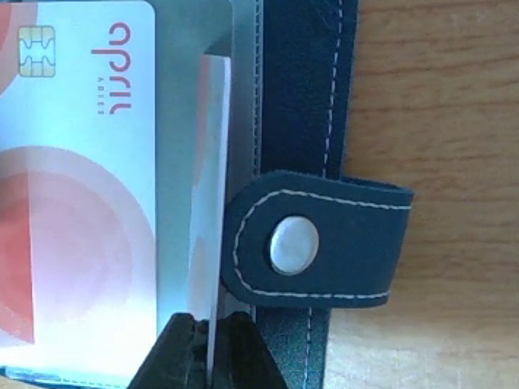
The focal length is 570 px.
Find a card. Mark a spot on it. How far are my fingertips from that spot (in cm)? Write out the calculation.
Where the fingertips would meet: pixel (215, 337), depth ≈ 9.6 cm
Card: pixel (43, 87), depth ≈ 12.7 cm
Ahead = object depth - fingertip depth = 12.7 - 9.6 = 3.1 cm
Right of the fingertips ≈ -3.8 cm
Down from the fingertips ≈ -4.5 cm
Straight-line distance = √(ahead² + right² + down²) = √(3.1² + (-3.8)² + (-4.5)²) = 6.7 cm
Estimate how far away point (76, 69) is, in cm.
12.5
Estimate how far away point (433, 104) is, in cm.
11.4
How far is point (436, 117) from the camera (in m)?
0.114
